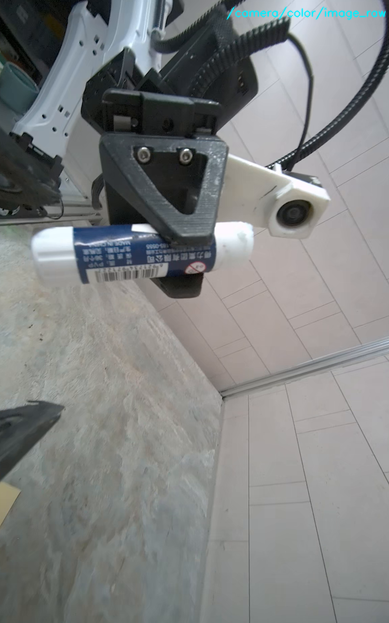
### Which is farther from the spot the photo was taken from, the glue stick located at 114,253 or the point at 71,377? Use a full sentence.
Looking at the glue stick located at 114,253 and the point at 71,377, the one further back is the point at 71,377.

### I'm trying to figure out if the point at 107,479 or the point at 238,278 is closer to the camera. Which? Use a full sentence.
In the depth comparison of the point at 107,479 and the point at 238,278, the closer one is the point at 107,479.

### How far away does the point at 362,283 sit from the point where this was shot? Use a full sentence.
From the lens, the point at 362,283 is about 65.6 centimeters away.

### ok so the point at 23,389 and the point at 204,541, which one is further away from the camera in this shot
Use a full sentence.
For the point at 23,389 versus the point at 204,541, the deeper object is the point at 204,541.

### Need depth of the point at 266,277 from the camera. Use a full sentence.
The depth at the point at 266,277 is 69.1 centimeters.

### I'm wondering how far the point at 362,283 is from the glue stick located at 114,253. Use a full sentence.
distance from the glue stick located at 114,253 to the point at 362,283 is roughly 73.0 centimeters

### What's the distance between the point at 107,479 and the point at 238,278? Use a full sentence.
From the point at 107,479 to the point at 238,278 it is 56.6 centimeters.

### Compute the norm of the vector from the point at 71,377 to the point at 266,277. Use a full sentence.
As the crow flies, the point at 71,377 to the point at 266,277 is 54.9 centimeters.

